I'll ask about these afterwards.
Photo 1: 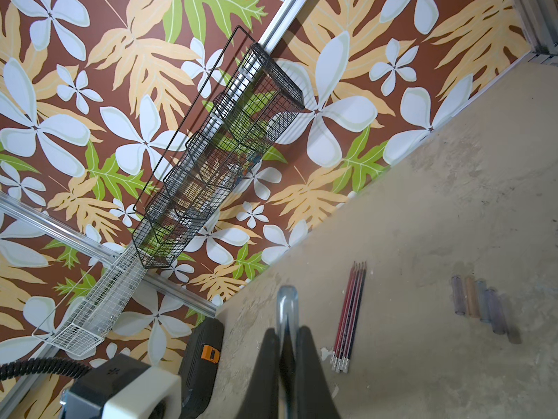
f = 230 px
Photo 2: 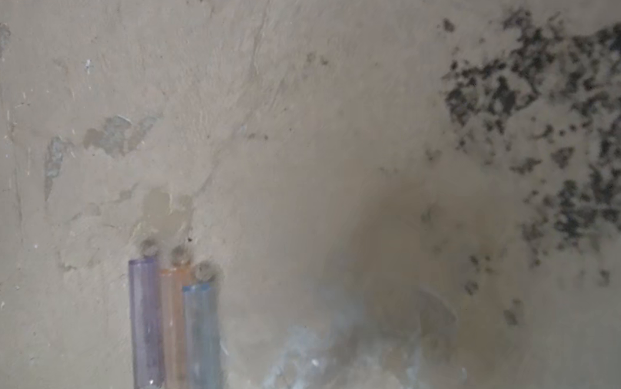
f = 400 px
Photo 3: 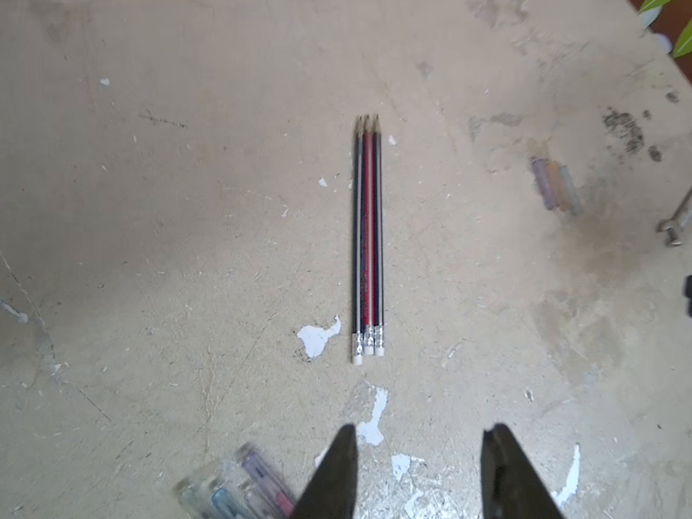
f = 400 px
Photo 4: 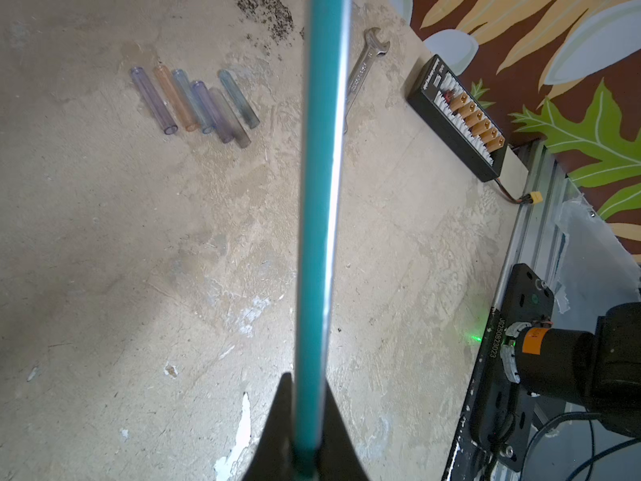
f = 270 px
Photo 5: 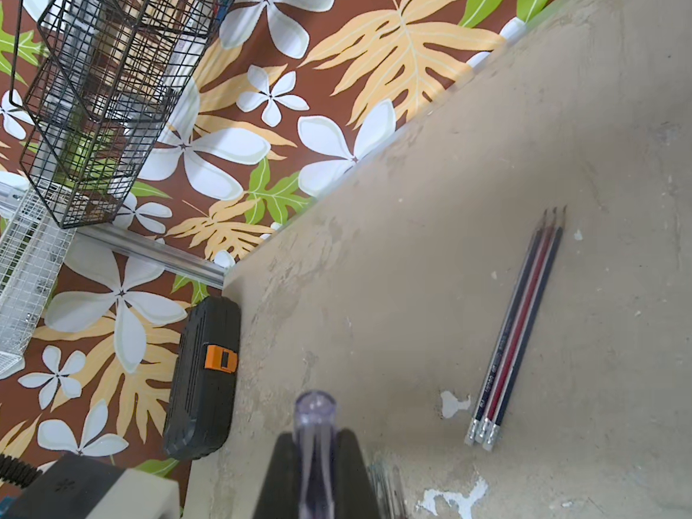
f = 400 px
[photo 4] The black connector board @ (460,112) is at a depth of 13 in.
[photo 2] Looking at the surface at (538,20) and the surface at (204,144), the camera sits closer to the surface at (538,20).
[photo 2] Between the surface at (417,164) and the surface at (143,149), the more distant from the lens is the surface at (143,149).
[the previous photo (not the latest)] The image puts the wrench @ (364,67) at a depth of 11 in.
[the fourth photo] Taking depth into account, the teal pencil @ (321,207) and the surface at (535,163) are 20 in apart.
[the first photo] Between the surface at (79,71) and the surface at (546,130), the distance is 35 in.
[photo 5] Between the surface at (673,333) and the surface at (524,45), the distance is 12 in.
